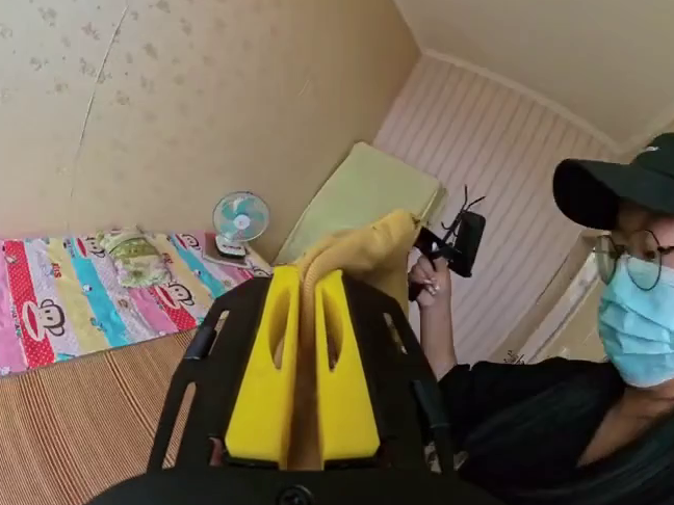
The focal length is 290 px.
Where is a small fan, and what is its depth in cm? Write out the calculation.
Location: (239, 219)
Edges: (215, 206), (256, 238)
Span in pixels = √((256 - 215)² + (238 - 206)²) = 52 px
Physical span ≈ 40.6 cm
Distance = focal length × physical span / span in pixels = 290 × 40.6 / 52 = 226.4 cm
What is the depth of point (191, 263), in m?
1.966
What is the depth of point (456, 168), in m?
2.893
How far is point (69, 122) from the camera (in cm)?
104.8
